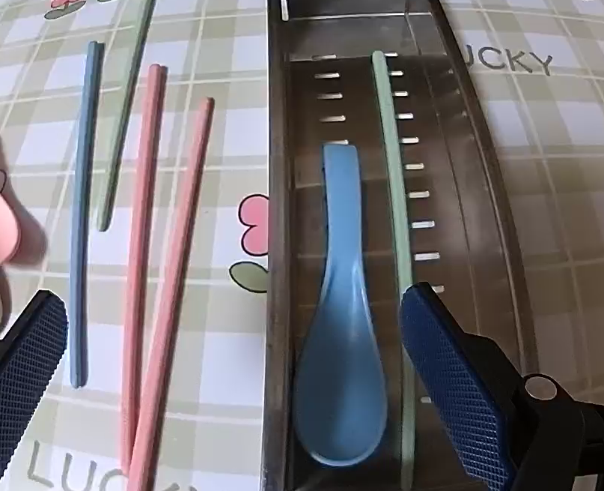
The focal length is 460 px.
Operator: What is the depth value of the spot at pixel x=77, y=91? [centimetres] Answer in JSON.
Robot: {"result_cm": 25.9}
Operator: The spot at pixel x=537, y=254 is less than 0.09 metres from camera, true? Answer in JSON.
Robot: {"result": false}
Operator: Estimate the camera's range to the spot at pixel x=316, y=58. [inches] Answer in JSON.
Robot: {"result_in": 10.2}
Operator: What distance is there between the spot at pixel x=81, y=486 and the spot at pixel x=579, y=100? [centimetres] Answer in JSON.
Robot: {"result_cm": 33.7}
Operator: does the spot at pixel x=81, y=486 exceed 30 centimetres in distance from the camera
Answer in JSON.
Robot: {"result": false}
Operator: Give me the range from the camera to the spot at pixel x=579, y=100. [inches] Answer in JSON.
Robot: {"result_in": 9.5}
